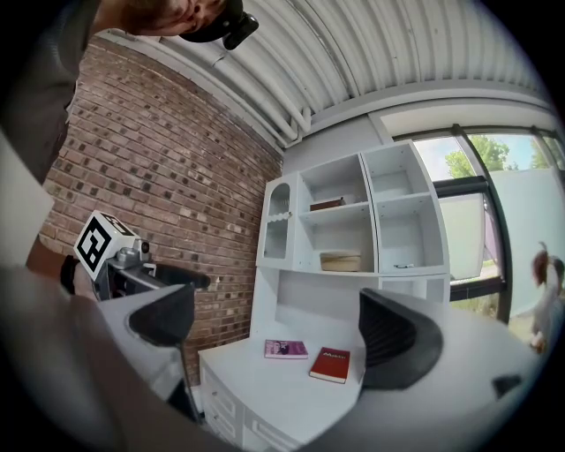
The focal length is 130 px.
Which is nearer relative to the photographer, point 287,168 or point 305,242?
point 305,242

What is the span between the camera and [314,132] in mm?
1337

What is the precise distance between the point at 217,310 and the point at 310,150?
1633 millimetres

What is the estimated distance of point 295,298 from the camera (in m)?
0.964

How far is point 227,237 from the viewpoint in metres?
0.851

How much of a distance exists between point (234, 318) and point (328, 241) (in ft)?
2.791

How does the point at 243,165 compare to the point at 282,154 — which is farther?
the point at 282,154

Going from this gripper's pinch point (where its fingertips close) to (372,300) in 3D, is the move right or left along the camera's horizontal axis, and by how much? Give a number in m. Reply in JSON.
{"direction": "right", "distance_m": 0.072}

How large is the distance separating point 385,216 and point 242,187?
983mm

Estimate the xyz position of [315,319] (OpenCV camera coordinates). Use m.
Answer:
(0.262, 0.671, 0.823)

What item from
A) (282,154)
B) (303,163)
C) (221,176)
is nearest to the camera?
(221,176)

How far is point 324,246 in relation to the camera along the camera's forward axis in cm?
86.7

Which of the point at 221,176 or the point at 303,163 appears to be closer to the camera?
the point at 221,176

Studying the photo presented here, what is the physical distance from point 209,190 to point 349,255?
86.4cm

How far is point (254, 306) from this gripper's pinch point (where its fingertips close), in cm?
84.6

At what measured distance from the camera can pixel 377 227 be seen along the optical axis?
1.615 feet

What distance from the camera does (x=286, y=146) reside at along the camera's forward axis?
1316 mm

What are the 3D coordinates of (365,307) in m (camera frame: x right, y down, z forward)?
(0.066, 0.063, 0.082)

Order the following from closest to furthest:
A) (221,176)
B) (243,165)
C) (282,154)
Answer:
(221,176) < (243,165) < (282,154)

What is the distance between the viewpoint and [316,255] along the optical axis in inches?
34.84

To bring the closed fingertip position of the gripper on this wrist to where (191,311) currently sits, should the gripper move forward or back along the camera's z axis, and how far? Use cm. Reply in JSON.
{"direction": "back", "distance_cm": 2.0}

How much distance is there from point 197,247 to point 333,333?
3.360ft

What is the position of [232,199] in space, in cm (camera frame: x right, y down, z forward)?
(-32.9, -18.2, 91.0)

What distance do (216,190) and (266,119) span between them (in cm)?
107.7

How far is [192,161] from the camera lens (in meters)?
0.685

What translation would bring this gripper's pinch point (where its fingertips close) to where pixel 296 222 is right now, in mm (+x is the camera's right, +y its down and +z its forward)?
(105, -73, 649)

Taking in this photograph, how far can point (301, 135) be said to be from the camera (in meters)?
1.216
